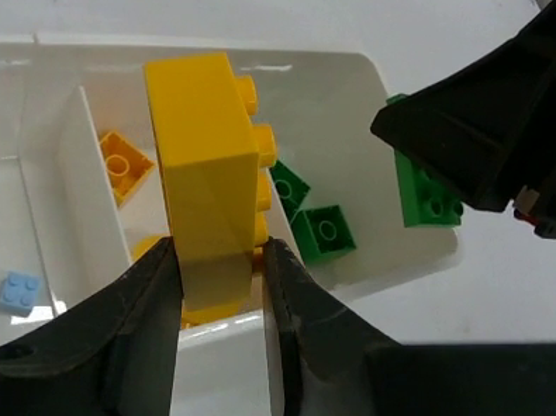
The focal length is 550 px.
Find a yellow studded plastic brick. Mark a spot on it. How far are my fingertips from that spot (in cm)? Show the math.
Where the fingertips would meet: at (230, 250), depth ~ 14.9 cm
Yellow studded plastic brick: at (213, 151), depth ~ 10.4 cm
Ahead = object depth - fingertip depth = 10.4 - 14.9 = -4.5 cm
Right of the fingertips ~ -0.1 cm
Down from the fingertips ~ -2.4 cm
Total distance = sqrt(ahead**2 + right**2 + down**2) = sqrt((-4.5)**2 + (-0.1)**2 + (-2.4)**2) = 5.1 cm
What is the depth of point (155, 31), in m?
0.389
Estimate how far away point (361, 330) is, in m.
0.084
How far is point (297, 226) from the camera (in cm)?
33.9
